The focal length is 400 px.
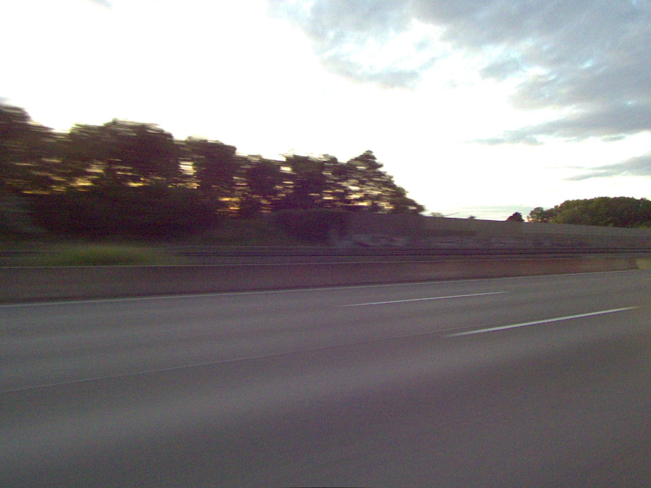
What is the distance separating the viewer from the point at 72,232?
3250 centimetres

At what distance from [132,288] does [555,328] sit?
1049 centimetres

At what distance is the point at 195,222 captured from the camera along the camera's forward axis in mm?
37831

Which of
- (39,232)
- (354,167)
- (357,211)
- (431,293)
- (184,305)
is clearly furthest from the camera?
(354,167)

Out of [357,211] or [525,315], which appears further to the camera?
[357,211]

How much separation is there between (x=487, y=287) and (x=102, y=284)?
489 inches

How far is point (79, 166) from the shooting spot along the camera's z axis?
3390 cm

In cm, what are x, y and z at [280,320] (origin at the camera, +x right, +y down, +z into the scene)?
(-89, 146, 795)

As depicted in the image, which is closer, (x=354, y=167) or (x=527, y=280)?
(x=527, y=280)

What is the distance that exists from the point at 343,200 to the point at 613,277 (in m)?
35.4

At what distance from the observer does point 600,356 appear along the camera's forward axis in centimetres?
558

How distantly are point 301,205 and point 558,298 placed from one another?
127ft

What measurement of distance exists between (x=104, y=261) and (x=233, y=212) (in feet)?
103

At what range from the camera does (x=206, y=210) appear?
38.0m

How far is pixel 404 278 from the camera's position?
1661 centimetres

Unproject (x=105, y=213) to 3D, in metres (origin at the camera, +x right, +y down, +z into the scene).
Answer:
(-17.97, -2.43, 32.93)

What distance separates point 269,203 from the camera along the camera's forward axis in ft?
164

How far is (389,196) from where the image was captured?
5642 centimetres

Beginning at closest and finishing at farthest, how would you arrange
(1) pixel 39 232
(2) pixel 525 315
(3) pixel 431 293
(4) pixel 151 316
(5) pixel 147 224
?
(4) pixel 151 316 → (2) pixel 525 315 → (3) pixel 431 293 → (1) pixel 39 232 → (5) pixel 147 224

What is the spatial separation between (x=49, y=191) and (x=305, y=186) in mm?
26418

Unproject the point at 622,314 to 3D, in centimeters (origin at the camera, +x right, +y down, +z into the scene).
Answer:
(672, 153, 901)

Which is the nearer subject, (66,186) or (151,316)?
(151,316)

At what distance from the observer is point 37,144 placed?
3371 centimetres
